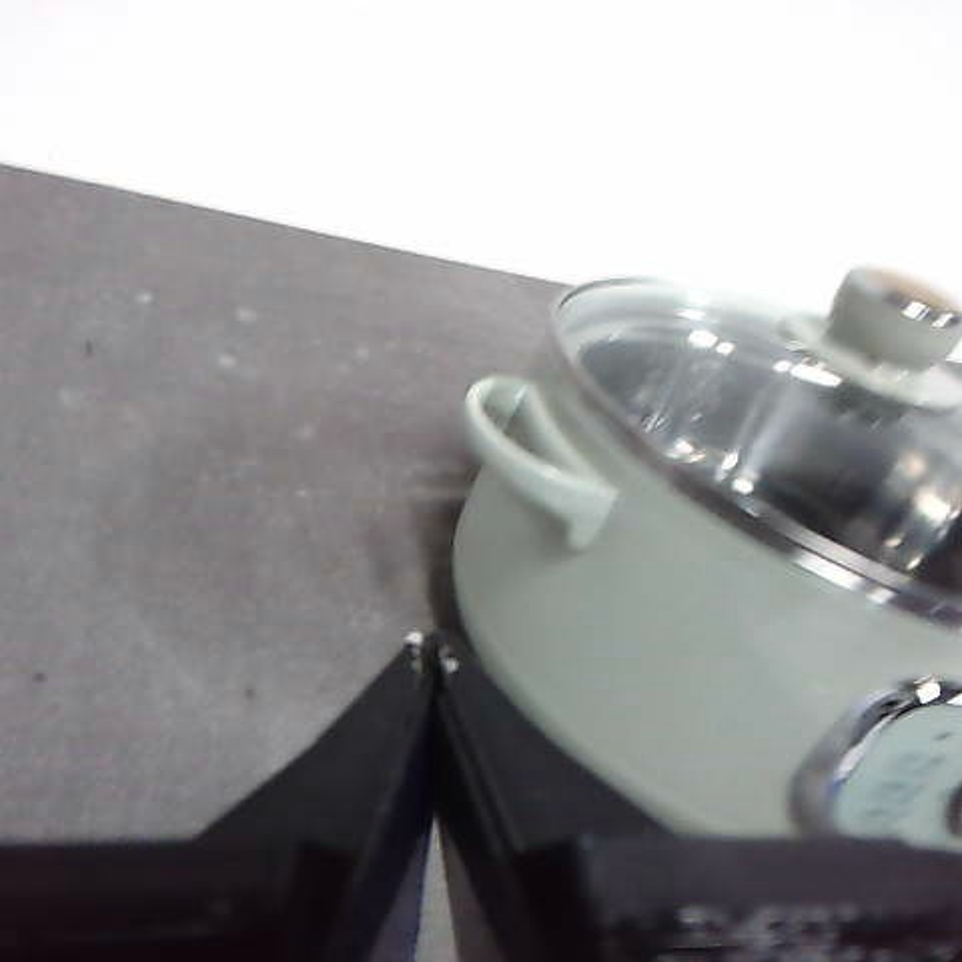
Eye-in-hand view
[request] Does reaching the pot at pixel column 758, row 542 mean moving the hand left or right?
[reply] right
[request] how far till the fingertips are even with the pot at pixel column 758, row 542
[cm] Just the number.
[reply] 12.8
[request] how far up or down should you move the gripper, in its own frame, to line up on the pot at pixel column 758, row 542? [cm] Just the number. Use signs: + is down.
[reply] 3.8
